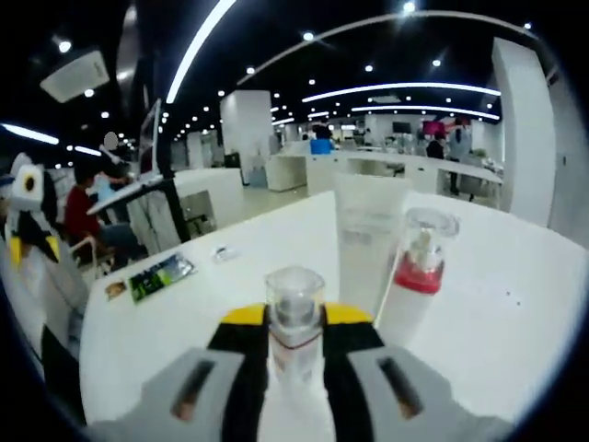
### Estimate how far from the lens pixel column 428, row 251 is.
[A] 0.18 m
[B] 0.55 m
[C] 0.10 m
[D] 0.31 m
C

### Please report the distance between the lens and pixel column 399, row 227.
[A] 0.26 m
[B] 0.11 m
[C] 0.17 m
[D] 0.08 m
B

### Can you tell if pixel column 254, row 71 is more than 2 m away from the camera?
[A] Yes
[B] No
A

### Nearer to camera: pixel column 433, row 258, or pixel column 237, row 101?
[A] pixel column 433, row 258
[B] pixel column 237, row 101
A

### What distance is there between pixel column 226, row 109 and pixel column 399, row 227?
[A] 3.26 m
[B] 5.10 m
B

### Checking: how far is pixel column 226, row 109 from my camera right now?
[A] 4.02 m
[B] 26.29 m
[C] 7.51 m
[D] 14.06 m
A

### Quick one: depth of pixel column 431, row 84?
[A] 1.27 m
[B] 2.77 m
B

